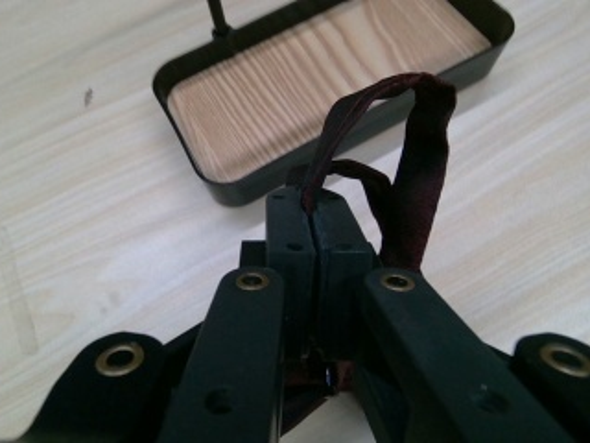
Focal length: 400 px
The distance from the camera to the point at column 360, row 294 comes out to 80 millimeters.
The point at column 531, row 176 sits 228 millimeters from the camera.
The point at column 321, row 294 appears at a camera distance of 86 millimeters.
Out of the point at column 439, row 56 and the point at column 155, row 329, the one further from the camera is the point at column 439, row 56.
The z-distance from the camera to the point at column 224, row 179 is 230 millimeters.
